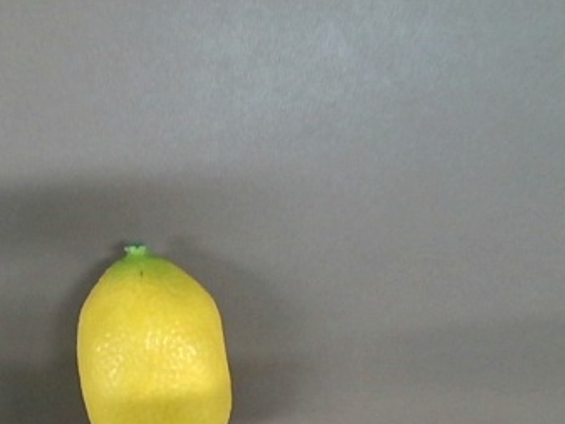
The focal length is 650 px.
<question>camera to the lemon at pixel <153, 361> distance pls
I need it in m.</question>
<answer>The lemon at pixel <153, 361> sits 0.23m from the camera.</answer>
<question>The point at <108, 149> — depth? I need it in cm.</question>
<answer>The distance from the camera to the point at <108, 149> is 27cm.</answer>
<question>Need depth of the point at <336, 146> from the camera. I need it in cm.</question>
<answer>The distance from the camera to the point at <336, 146> is 29cm.</answer>
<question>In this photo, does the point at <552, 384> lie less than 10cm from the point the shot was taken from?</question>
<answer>No</answer>
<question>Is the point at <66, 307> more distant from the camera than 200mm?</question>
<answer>Yes</answer>
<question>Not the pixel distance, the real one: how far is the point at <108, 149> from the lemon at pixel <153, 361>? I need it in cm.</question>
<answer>The estimated distance from the lemon at pixel <153, 361> to the point at <108, 149> is 10cm.</answer>
